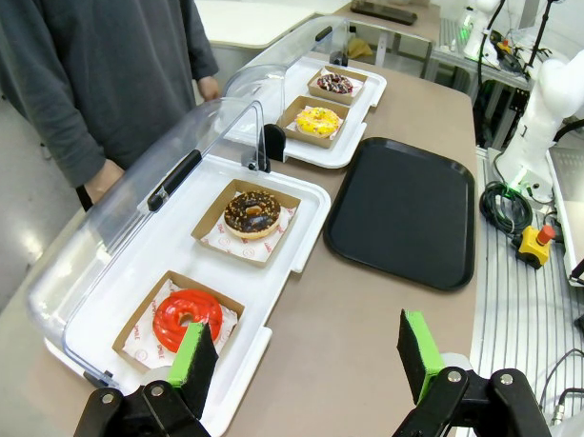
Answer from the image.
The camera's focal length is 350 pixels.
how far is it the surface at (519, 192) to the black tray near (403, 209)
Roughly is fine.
I get 20 in.
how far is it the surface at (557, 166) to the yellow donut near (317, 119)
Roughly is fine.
I get 31 in.
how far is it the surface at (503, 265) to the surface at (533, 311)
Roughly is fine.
I get 5 in.
